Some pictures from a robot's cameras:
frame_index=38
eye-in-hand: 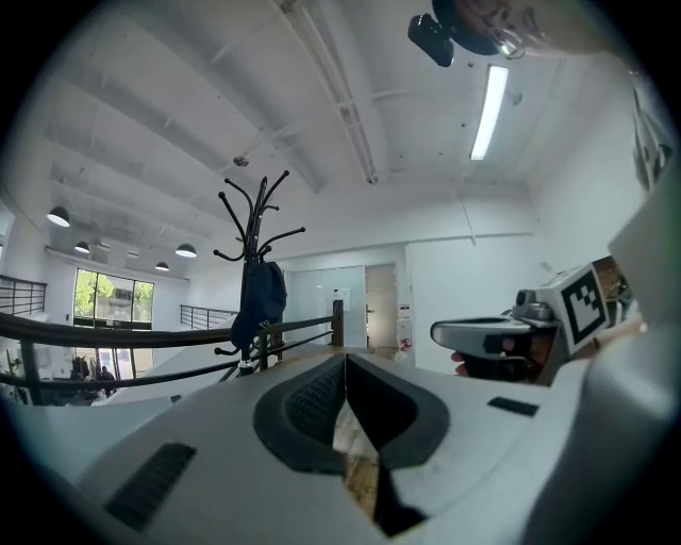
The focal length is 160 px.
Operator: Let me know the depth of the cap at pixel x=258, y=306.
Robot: 0.43 m
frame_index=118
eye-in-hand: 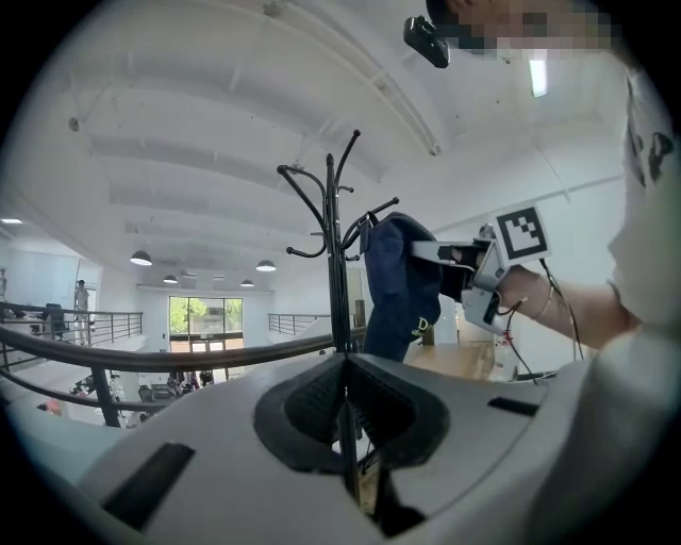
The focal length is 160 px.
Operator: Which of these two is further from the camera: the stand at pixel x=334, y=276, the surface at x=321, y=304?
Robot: The surface at x=321, y=304
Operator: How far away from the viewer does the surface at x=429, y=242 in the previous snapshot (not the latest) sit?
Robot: 2.45 m
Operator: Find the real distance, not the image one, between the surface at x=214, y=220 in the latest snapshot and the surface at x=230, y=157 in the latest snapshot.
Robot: 2.08 m
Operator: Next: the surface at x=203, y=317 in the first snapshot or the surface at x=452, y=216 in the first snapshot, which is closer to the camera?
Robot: The surface at x=452, y=216 in the first snapshot
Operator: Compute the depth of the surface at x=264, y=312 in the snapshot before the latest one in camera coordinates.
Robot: 0.44 m
